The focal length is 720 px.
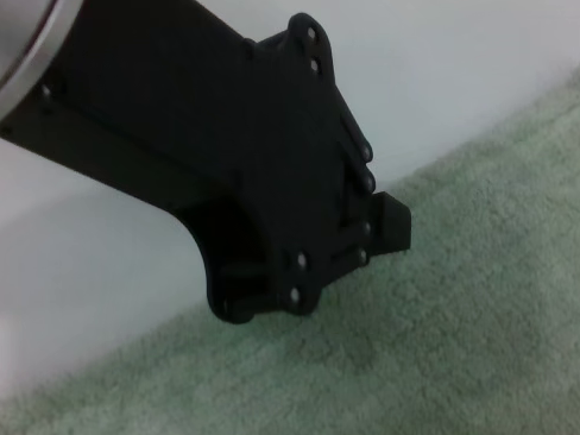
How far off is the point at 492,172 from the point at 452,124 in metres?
0.032

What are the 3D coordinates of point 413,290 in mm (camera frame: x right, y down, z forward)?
(43, 25, 248)

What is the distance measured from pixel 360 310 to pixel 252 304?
82 millimetres

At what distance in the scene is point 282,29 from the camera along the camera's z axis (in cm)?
34.0

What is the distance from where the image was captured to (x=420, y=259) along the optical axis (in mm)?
256

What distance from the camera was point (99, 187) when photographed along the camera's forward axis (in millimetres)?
287

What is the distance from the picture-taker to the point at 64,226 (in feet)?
0.906

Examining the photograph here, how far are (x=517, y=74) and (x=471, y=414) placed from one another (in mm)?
161

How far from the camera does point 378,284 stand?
0.250 metres

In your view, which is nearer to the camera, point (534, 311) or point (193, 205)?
point (193, 205)

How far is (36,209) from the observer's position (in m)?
0.282

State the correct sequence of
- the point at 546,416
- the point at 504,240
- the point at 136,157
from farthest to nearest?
the point at 504,240 → the point at 546,416 → the point at 136,157

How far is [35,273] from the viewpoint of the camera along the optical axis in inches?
10.38

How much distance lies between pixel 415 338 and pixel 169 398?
0.082 meters

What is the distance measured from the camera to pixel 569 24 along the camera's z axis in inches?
13.21

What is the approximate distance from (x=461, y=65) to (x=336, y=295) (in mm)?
133

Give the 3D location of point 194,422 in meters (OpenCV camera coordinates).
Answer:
(-0.030, 0.064, 0.224)

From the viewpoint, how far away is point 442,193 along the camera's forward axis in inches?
10.69

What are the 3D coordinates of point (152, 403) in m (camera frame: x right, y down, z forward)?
(-0.043, 0.059, 0.229)

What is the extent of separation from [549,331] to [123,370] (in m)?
0.141

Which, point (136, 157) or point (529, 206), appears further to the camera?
point (529, 206)

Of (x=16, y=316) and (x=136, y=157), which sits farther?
(x=16, y=316)

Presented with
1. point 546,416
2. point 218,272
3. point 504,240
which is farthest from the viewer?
point 504,240
